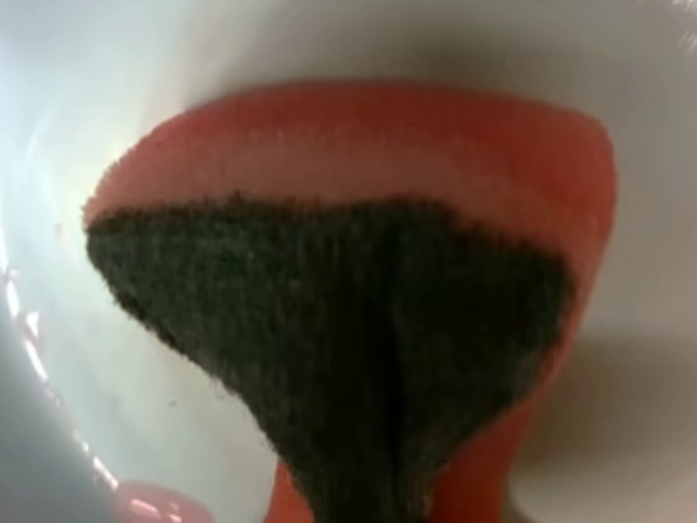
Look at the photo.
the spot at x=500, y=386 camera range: 6.9 centimetres
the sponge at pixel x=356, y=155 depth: 7.2 centimetres
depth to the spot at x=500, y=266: 6.5 centimetres
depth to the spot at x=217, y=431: 11.3 centimetres
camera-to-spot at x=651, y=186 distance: 8.2 centimetres
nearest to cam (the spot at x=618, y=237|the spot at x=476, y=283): The spot at x=476, y=283
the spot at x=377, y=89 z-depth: 8.2 centimetres
